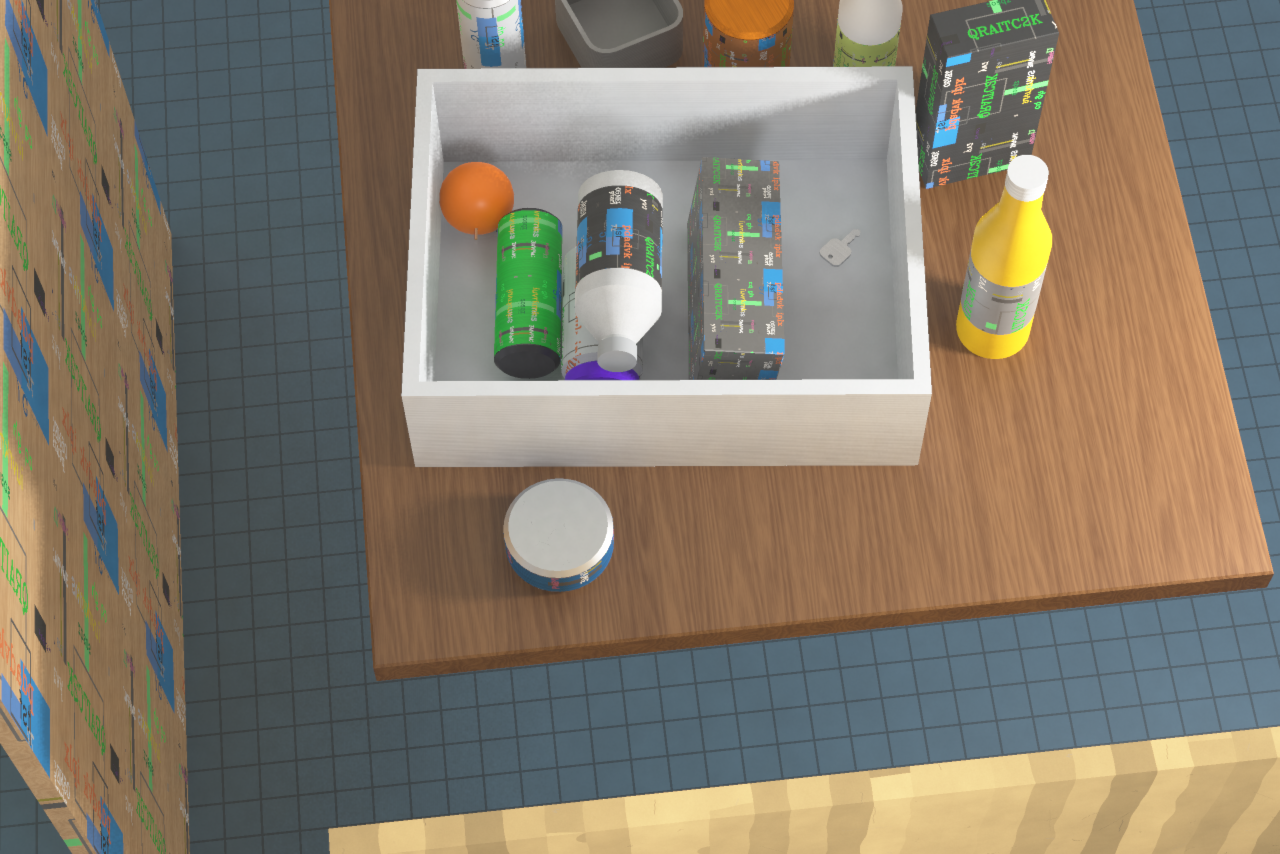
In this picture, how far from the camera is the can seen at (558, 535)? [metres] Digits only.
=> 1.98
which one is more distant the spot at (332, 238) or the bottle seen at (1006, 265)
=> spot at (332, 238)
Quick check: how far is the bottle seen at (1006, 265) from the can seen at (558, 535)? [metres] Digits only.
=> 0.40
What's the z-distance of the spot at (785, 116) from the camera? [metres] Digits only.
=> 2.12
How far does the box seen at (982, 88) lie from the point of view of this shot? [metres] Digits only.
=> 2.05
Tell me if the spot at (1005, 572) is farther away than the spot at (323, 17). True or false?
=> false
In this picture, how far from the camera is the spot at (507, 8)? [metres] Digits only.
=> 2.11
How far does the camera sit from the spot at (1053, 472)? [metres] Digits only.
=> 2.04
